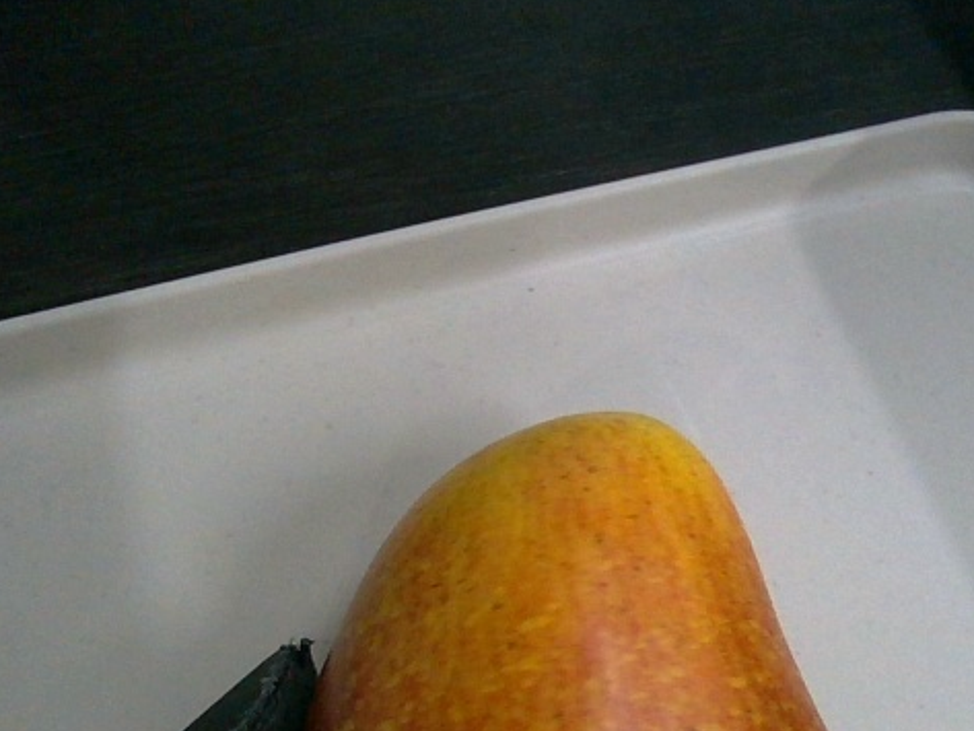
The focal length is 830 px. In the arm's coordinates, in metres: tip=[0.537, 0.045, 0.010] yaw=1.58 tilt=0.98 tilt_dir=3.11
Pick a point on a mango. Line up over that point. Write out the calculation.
Mango: pixel (598, 715)
Going straight down, the gripper lands at: (645, 652)
Gap right in the picture ≈ -0.007 m
Gap up in the picture ≈ -0.011 m
Picture right, in the arm's axes = (cos(yaw), sin(yaw)) = (cos(1.58), sin(1.58)) = (-0.009, 1.000)
Picture up, in the arm's axes = (-sin(yaw), cos(yaw)) = (-1.000, -0.009)
Move = gap right × picture right + gap up × picture up = -0.007 × (-0.009, 1.000) + (-0.011) × (-1.000, -0.009) = (0.011, -0.007) m
Target = tip + move = (0.537, 0.045) + (0.011, -0.007) = (0.548, 0.038) m
Length of the move = √(0.011² + (-0.007)²) = 0.013 m
Already lined up (within 0.02 m)? 0.013 < 0.02, so yes
